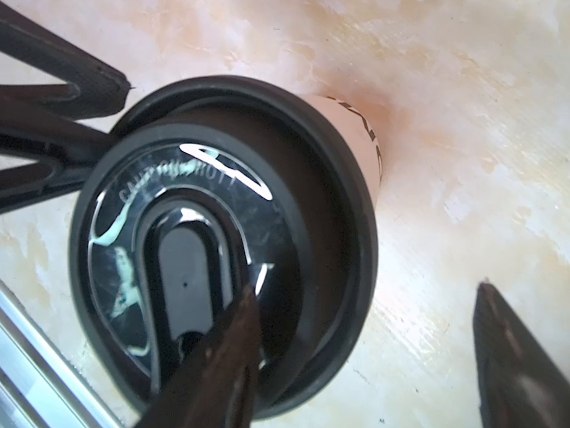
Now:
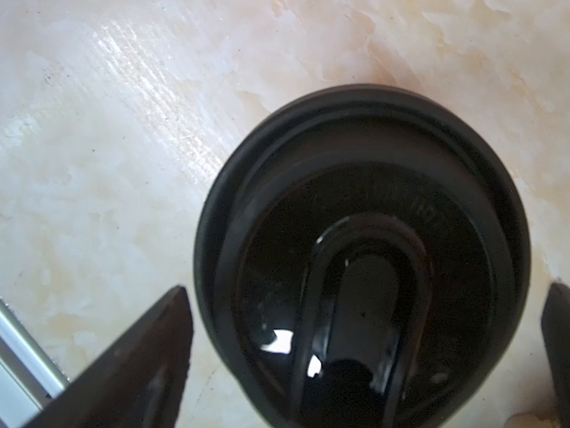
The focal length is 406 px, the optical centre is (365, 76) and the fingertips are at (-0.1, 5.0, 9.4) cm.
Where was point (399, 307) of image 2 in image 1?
[210, 268]
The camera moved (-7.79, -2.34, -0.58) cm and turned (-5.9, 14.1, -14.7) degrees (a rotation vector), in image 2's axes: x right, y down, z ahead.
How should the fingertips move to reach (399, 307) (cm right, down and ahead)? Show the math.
In image 1: (210, 268)
Lens distortion: small
Corrected for the turn = (210, 268) rotated by (5.9, -14.1, 14.7) degrees = (45, 181)
Parallax in x = 45 - 399 = -354 px
Pixels from centre = 45 - 365 = -320 px
Depth = (focal length * move right - pixels from centre * move ahead) / parallax = (406 * (-7.79) - (-320) * (-0.58)) / (-354) = (-3162.74 - 185.6) / (-354) = -3348.34 / (-354) = 9.5 cm
Right of the camera: about 0.8 cm
Down from the camera: about 5.0 cm
From the fingertips = (right, down, depth) - fingertips = (0.8, 5.0, 9.5) - (-0.1, 5.0, 9.4) = (0.9, 0.0, 0.1) cm
Is that point where the fingertips would close? yes
